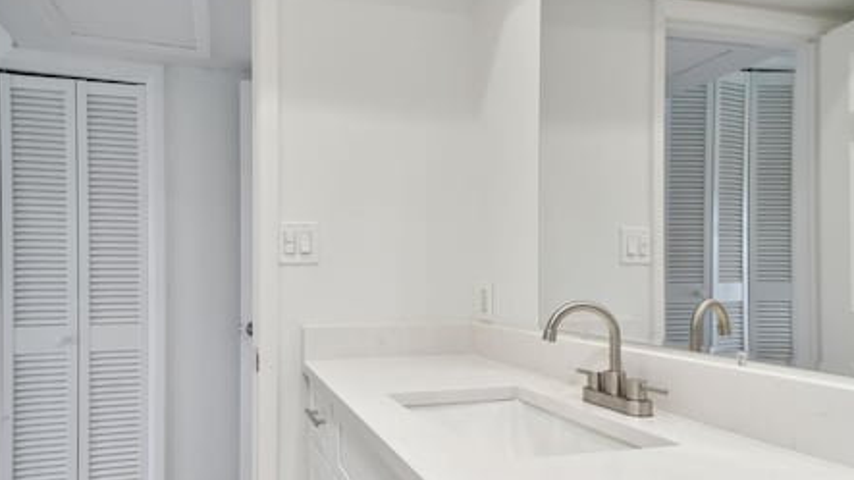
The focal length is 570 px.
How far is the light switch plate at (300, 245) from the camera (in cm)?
169.5
